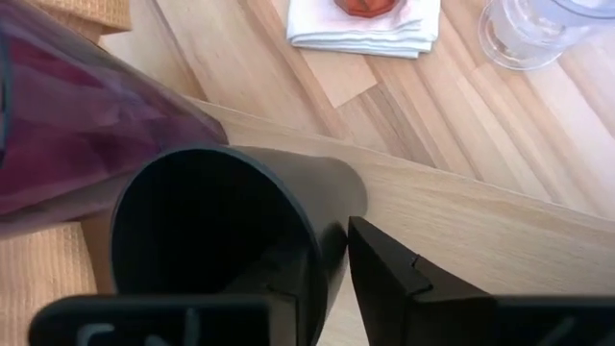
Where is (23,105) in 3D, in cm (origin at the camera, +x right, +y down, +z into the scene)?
(-7.4, -1.9, 8.1)

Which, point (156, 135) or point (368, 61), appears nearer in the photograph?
point (156, 135)

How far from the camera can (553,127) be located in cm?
23.6

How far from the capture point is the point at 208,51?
0.286 metres

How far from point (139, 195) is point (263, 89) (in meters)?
0.189

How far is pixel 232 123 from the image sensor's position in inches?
9.38

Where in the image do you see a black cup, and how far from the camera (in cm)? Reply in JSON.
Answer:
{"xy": [212, 221], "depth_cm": 13.8}

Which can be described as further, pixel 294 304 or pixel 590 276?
pixel 590 276

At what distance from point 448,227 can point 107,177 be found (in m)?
0.200

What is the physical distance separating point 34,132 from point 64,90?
0.017 m

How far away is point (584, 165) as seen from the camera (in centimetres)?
23.2

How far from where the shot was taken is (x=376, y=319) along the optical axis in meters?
0.081

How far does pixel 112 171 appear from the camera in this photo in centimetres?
12.1

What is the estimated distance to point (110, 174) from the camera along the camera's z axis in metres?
0.121

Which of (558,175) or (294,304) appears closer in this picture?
(294,304)

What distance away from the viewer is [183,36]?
29.1 centimetres

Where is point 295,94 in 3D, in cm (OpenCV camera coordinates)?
(-0.8, -7.1, 27.1)

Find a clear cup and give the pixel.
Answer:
(524, 28)

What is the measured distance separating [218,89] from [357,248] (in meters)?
0.235
